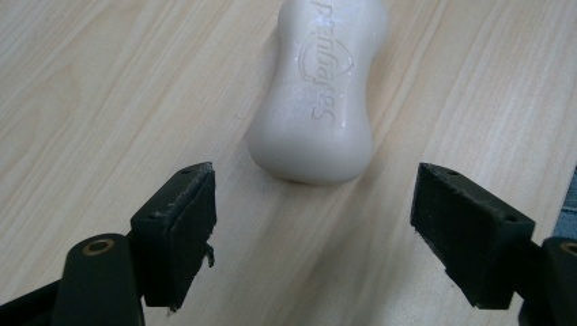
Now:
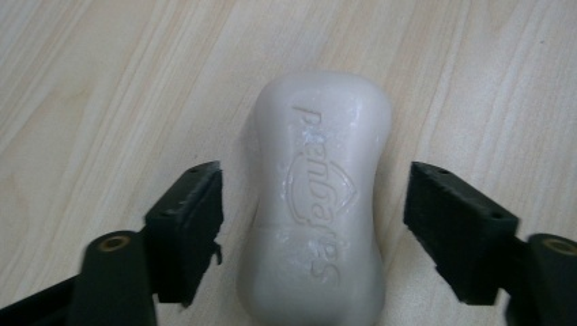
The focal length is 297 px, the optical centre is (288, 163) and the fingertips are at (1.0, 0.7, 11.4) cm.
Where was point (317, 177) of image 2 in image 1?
[324, 50]
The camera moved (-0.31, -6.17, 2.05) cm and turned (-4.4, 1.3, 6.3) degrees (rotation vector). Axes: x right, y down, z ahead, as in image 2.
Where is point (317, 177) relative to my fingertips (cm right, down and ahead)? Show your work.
In image 1: (324, 50)
Lens distortion: small
Corrected for the turn = (324, 50) rotated by (4.4, -1.3, -6.3) degrees = (304, 20)
Disparity in y = 20 - 177 = -157 px
Pixels from centre = 20 - 163 = -143 px
Depth = (focal length × move down - pixels from centre × move ahead) / disparity = (297 × (-6.17) - (-143) × 2.05) / (-157) = (-1832.49 - (-293.15)) / (-157) = -1539.34 / (-157) = 9.8 cm
Right of the camera = (x - centre x) × depth / focal length = (317 - 288) × 9.8 / 297 = 1.0 cm
Down from the camera = (y - centre y) × depth / focal length = (177 - 163) × 9.8 / 297 = 0.5 cm
Offset = (right, down, depth) - fingertips = (1.0, 0.5, 9.8) - (1.0, 0.7, 11.4) = (0.0, -0.2, -1.6) cm
Would closing now pinch that exact spot? yes
